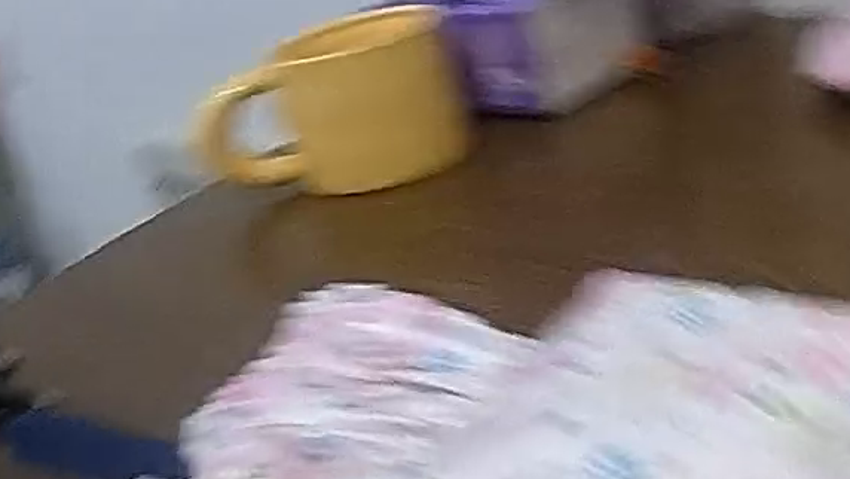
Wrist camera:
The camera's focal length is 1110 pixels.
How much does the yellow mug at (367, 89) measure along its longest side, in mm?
I make the yellow mug at (367, 89) about 147 mm.
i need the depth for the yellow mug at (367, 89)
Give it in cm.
Looks like 55.4 cm.
